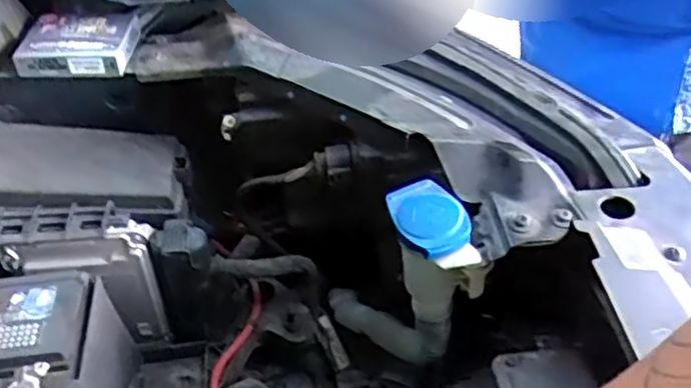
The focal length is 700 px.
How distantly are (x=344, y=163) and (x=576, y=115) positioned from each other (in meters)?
0.213

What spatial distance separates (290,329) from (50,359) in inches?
10.70

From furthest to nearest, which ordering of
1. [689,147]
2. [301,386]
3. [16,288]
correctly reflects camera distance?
[689,147]
[301,386]
[16,288]

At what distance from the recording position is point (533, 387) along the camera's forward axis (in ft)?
1.809

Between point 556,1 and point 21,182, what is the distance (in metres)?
0.639

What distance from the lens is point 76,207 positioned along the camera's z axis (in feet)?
2.164

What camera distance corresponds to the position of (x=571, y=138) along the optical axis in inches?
23.86

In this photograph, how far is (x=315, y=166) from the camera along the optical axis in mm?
656

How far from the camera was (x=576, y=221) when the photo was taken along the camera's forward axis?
0.535 metres

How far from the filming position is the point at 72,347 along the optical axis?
559 mm

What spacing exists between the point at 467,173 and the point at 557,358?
17.1 cm

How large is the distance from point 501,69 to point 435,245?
0.209m

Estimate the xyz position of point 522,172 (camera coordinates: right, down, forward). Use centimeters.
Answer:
(15.1, -1.8, 59.8)

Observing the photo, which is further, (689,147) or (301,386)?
(689,147)

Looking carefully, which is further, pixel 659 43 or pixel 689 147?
pixel 689 147

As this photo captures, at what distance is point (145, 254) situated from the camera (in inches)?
26.08

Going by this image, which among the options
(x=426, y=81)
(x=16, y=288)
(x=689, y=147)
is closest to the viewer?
(x=16, y=288)

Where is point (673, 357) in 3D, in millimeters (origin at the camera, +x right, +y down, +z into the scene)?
(83, 42, 178)

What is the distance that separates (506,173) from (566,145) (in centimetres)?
5.9

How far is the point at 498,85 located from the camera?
2.125ft

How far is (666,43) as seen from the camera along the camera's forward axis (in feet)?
2.693

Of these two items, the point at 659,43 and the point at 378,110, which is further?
the point at 659,43

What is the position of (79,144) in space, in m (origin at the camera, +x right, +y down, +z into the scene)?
(-0.272, -0.051, 0.716)
